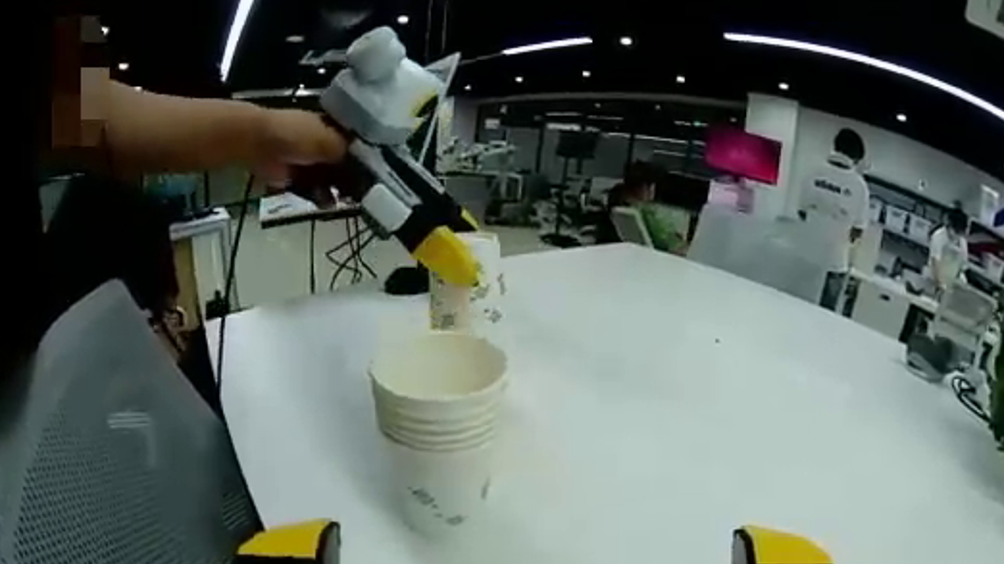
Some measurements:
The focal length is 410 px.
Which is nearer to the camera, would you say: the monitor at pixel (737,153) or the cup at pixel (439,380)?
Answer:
the cup
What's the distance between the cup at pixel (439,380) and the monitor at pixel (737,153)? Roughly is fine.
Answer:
3.1 m
